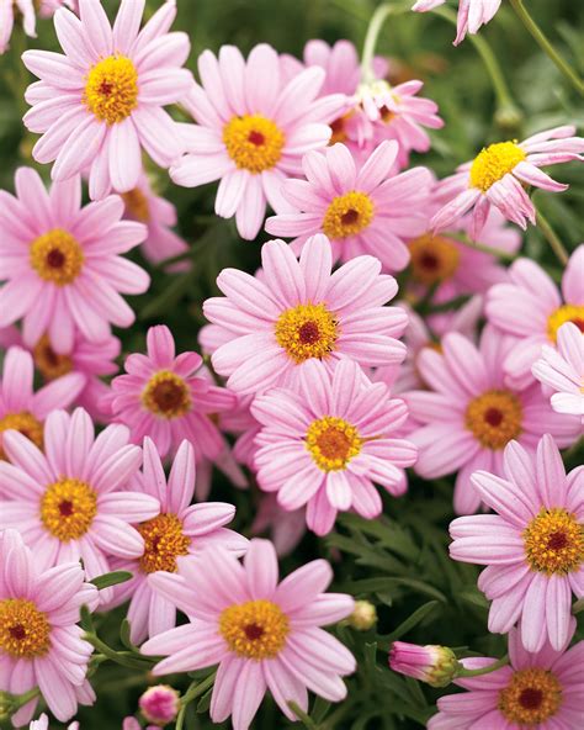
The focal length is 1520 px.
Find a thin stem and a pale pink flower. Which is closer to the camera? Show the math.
Thin stem: pixel (552, 238), depth ≈ 41.7 cm
Pale pink flower: pixel (255, 630), depth ≈ 35.3 cm
Compare the depths: 35.3 < 41.7
Closer to the camera: pale pink flower
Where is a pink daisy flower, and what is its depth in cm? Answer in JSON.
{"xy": [529, 543], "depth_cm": 37.0}
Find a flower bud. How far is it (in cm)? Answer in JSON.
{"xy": [424, 662], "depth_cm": 35.9}
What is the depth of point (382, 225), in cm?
40.5
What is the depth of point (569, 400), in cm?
36.3
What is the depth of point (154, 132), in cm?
39.1
